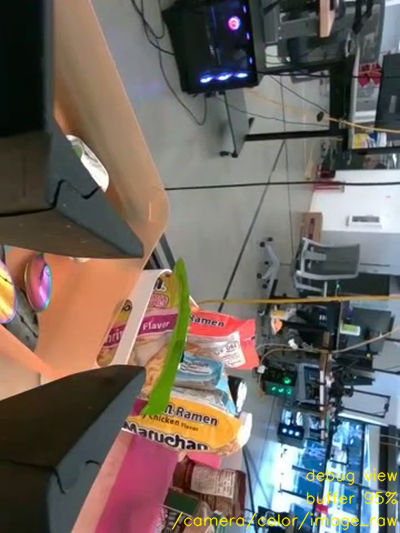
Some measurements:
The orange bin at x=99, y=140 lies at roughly 0.31 m from the camera.
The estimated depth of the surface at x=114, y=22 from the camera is 1.59 m.
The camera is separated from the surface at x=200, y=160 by 2.55 m.
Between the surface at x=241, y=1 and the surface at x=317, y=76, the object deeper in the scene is the surface at x=317, y=76.
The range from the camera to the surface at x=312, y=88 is 3.78 m.
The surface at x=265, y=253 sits 4.48 m from the camera.
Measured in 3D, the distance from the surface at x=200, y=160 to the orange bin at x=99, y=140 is 2.33 m.
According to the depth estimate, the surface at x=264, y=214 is 4.28 m from the camera.
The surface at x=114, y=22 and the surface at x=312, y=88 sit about 2.80 m from each other.
